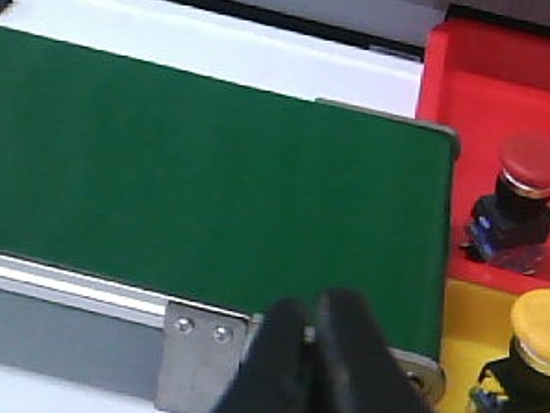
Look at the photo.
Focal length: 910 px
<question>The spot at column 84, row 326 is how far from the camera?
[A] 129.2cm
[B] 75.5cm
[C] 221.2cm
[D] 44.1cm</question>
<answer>[D] 44.1cm</answer>
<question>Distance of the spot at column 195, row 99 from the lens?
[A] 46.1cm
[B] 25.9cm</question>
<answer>[A] 46.1cm</answer>
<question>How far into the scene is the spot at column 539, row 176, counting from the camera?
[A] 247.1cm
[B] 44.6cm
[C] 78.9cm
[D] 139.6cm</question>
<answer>[B] 44.6cm</answer>
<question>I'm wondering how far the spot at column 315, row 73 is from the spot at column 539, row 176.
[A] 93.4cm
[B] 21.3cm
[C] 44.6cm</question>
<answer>[B] 21.3cm</answer>
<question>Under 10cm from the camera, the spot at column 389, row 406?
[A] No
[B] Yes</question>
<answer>[B] Yes</answer>
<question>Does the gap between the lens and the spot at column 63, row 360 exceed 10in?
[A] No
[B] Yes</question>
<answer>[B] Yes</answer>
